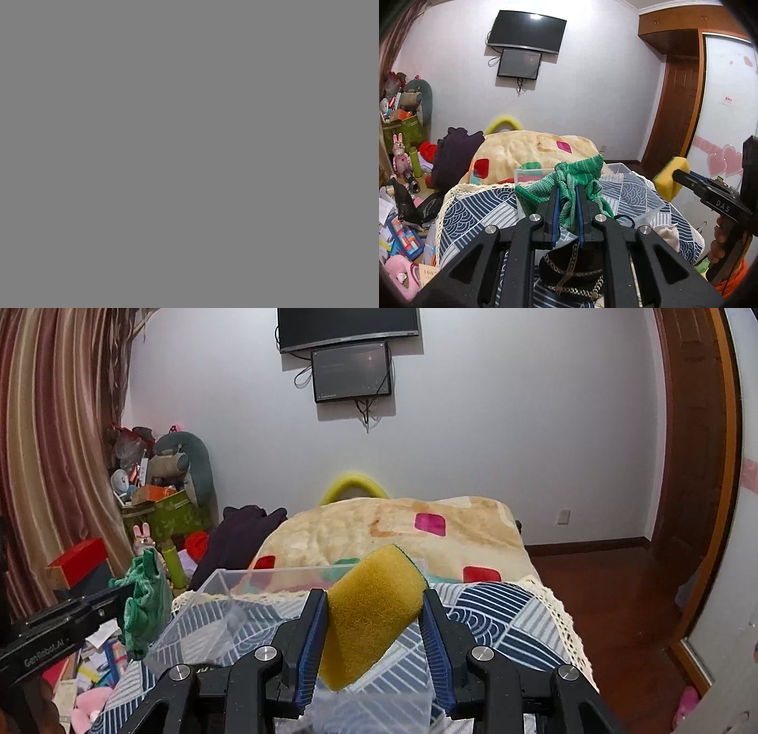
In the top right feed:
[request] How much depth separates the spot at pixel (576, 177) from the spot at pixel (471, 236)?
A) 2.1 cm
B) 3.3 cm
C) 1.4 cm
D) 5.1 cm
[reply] D)
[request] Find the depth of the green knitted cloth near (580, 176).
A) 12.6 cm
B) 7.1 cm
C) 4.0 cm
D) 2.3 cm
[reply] A)
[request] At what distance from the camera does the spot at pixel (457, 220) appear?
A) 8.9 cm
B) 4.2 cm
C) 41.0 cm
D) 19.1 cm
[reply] D)
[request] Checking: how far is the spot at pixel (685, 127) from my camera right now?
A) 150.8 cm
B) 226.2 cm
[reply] A)
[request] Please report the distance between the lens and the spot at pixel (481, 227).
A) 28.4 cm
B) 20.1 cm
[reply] B)
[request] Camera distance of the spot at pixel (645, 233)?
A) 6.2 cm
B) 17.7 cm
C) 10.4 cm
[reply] A)
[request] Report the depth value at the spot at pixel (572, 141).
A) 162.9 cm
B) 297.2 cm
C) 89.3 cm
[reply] C)
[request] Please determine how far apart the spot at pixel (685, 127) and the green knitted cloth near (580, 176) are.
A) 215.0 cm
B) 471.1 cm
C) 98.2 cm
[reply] A)
